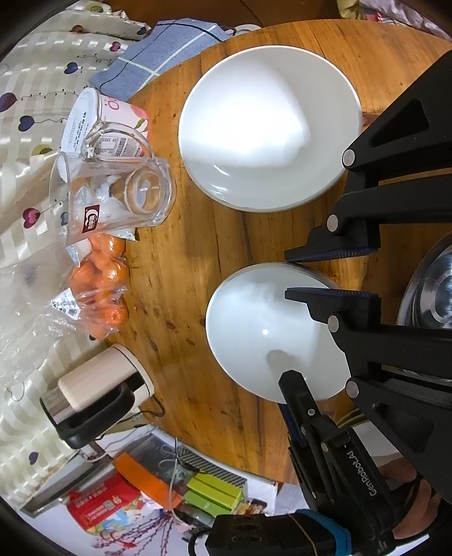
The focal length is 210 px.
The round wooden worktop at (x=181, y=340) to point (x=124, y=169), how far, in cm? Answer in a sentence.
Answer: The real-world distance between the round wooden worktop at (x=181, y=340) and point (x=124, y=169) is approximately 22.3 cm.
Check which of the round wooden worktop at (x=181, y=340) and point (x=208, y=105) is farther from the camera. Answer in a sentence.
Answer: Looking at the round wooden worktop at (x=181, y=340) and point (x=208, y=105), the one further back is the round wooden worktop at (x=181, y=340).
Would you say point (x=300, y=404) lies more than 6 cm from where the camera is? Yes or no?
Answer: Yes
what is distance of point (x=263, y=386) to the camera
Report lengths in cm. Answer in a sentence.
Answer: The camera sees point (x=263, y=386) at a depth of 16.2 cm.
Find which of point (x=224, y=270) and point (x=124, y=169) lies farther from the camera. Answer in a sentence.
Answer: Ranking point (x=224, y=270) and point (x=124, y=169) by depth, the farther comes out as point (x=224, y=270).
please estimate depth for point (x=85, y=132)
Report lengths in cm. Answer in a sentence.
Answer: Along the camera's viewing axis, point (x=85, y=132) is 13.7 cm out.
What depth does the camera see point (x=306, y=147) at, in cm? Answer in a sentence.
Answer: In camera coordinates, point (x=306, y=147) has a depth of 11.7 cm.
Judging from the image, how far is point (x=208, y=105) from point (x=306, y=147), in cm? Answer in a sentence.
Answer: As the crow flies, point (x=208, y=105) to point (x=306, y=147) is 7.2 cm.
